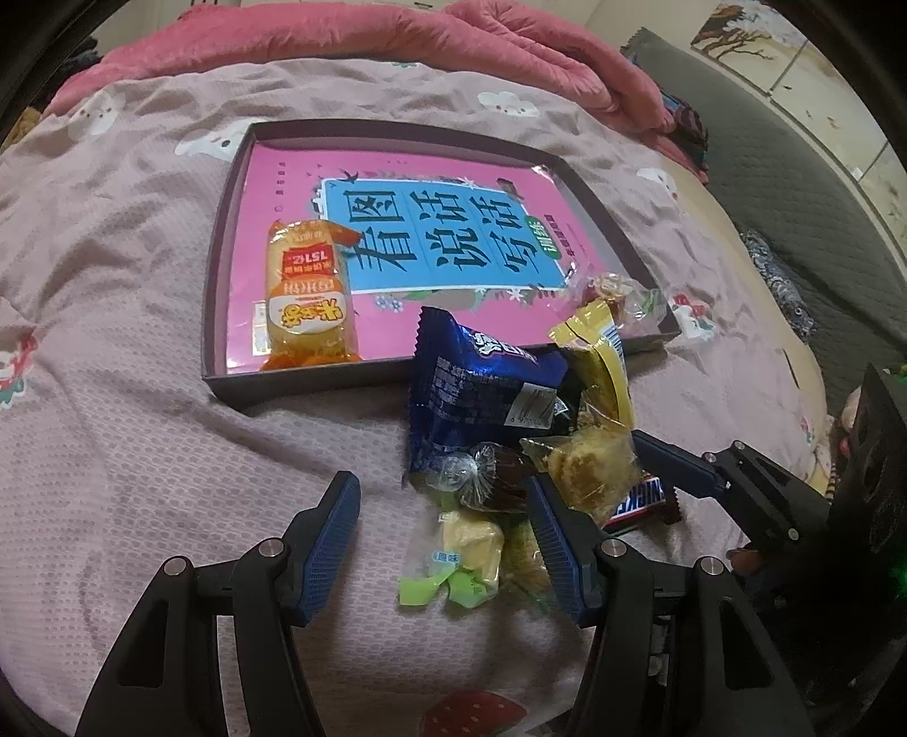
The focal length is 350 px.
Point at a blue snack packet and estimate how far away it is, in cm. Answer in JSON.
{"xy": [477, 387], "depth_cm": 12.8}
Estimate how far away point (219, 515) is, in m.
0.108
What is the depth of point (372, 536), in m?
0.133
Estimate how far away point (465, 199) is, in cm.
24.6
